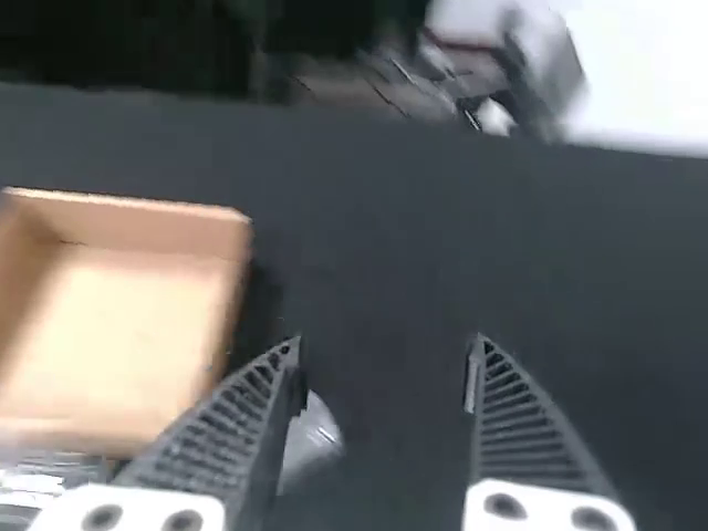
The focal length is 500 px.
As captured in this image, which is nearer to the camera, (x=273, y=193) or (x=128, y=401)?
(x=128, y=401)

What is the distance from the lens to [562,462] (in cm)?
8.3

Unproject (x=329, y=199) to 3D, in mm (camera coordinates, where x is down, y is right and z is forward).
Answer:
(-47, -14, 394)

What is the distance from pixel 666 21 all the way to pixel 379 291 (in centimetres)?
58.9

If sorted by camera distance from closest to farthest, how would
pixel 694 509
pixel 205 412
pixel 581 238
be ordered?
pixel 205 412
pixel 694 509
pixel 581 238

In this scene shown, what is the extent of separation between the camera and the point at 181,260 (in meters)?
0.35

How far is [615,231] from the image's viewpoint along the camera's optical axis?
0.39 metres

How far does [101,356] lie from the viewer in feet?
1.03

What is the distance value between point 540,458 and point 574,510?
0.01 metres

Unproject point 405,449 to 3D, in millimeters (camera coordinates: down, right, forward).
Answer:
(114, 35, 301)

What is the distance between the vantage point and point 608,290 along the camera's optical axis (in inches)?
14.27

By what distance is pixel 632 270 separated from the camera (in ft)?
1.22

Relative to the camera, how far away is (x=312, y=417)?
1.009 ft

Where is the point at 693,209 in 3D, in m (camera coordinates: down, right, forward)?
(-0.039, 0.276, 0.403)

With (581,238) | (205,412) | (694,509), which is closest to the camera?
(205,412)

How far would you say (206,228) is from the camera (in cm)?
32.4

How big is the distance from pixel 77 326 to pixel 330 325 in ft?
0.53

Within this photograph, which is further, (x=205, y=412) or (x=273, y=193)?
(x=273, y=193)

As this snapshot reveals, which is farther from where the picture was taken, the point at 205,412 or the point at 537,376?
the point at 537,376

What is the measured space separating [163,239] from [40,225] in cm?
8.1

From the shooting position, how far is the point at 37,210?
32.3cm

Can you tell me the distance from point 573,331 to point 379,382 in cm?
13.9

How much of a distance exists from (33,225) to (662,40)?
0.74m
